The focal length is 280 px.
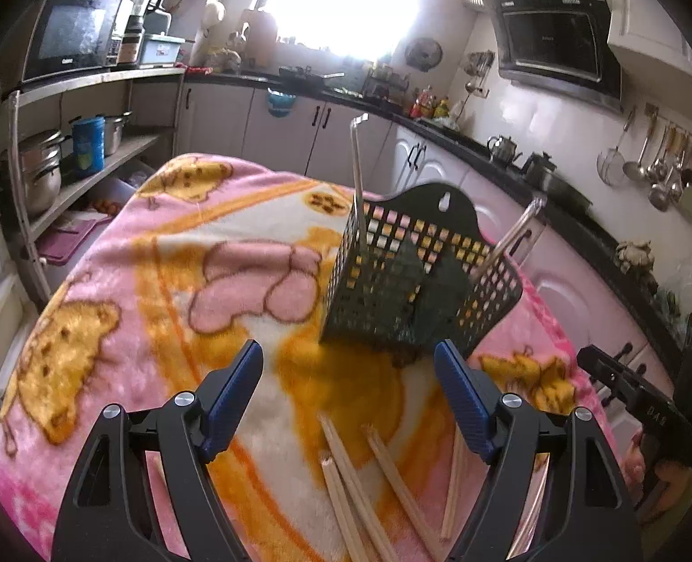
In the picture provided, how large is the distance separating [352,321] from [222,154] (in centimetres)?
155.3

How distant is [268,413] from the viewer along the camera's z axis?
190 millimetres

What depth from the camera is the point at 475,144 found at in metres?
1.069

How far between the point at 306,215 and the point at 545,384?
1.491 feet

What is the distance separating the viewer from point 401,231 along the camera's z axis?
0.271 m

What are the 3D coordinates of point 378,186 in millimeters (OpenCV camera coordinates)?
(194, -556, 1560)

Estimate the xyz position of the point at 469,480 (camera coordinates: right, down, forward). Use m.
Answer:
(0.110, 0.179, 0.181)

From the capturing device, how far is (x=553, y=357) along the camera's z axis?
0.330m

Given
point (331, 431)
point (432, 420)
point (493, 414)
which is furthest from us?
point (432, 420)

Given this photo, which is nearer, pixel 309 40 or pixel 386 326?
pixel 386 326

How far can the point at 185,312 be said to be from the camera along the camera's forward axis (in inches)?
9.06

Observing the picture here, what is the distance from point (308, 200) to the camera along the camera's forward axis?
48.5 centimetres

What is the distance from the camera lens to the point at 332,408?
210 millimetres

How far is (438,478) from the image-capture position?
0.589ft

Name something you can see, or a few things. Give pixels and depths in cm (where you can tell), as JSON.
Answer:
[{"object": "dark counter", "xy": [580, 231], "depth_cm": 42.8}, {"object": "dark mesh utensil holder", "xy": [419, 277]}, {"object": "microwave", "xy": [75, 36]}, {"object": "pink blanket", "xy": [169, 268], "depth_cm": 26.1}]

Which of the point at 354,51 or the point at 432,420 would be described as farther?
the point at 354,51

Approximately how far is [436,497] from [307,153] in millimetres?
1640

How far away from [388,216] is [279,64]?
1994 millimetres
